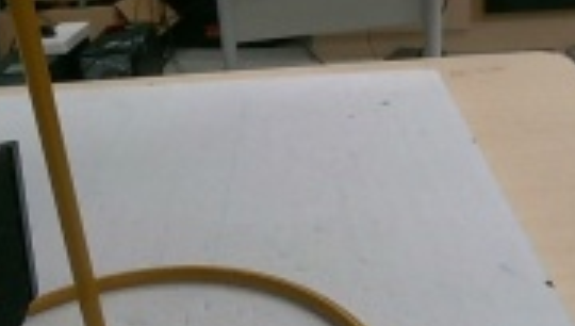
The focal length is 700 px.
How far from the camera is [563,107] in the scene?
1.477 ft

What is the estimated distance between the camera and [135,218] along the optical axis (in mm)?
325

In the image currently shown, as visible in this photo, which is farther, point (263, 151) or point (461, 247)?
point (263, 151)

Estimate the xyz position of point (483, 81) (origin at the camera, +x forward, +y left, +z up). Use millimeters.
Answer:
(509, -143, 60)

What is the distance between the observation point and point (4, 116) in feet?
1.551

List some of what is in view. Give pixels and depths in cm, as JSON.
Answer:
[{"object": "yellow stand", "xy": [68, 241], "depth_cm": 17.2}, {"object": "white mat", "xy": [260, 177], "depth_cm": 35.4}]

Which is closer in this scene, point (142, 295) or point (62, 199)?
point (62, 199)

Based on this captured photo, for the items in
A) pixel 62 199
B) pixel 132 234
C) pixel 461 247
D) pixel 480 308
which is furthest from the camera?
pixel 132 234

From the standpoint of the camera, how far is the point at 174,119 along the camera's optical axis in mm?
441

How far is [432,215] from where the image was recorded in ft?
1.004

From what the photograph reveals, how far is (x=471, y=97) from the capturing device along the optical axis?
0.481 m

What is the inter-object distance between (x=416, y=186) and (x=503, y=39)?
8.286 feet

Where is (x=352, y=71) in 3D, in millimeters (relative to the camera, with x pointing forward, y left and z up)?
(505, -47, 66)

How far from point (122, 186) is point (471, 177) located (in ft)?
0.571

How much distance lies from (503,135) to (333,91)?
11.3 cm

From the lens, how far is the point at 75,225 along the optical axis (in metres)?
0.170

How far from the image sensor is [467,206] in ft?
1.022

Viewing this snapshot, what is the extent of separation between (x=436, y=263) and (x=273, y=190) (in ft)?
0.316
